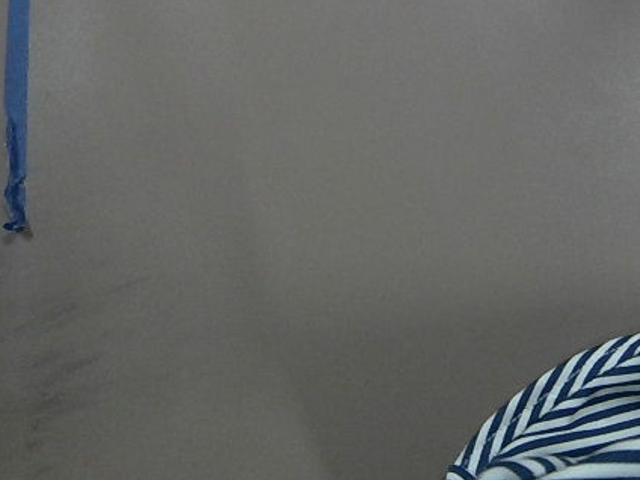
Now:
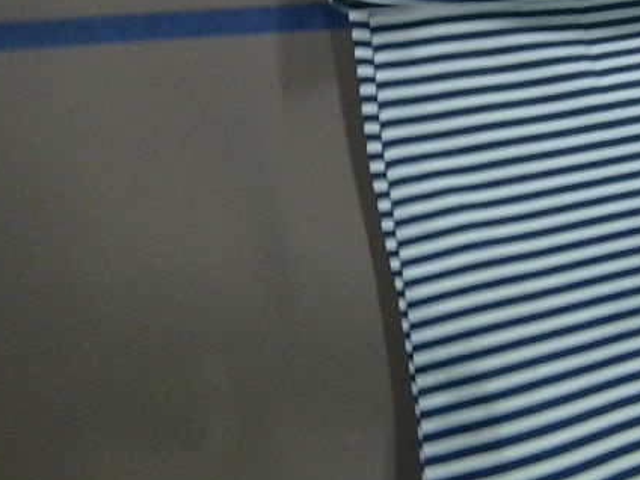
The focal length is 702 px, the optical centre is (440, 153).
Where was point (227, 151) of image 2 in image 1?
out of view
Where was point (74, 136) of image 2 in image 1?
out of view
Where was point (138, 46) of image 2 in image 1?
out of view
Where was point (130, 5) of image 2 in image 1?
out of view
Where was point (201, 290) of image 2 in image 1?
out of view
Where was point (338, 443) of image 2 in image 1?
out of view
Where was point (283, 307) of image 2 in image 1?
out of view
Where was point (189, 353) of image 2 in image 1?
out of view
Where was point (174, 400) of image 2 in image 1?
out of view
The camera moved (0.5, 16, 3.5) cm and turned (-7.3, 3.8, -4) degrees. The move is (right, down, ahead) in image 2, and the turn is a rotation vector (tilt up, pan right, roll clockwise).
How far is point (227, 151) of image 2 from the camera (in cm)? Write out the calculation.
Match in image 1: out of view, so can't triangulate
Depth: about 22.1 cm
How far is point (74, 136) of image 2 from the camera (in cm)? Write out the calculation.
Match in image 1: out of view, so can't triangulate
Depth: about 21.5 cm
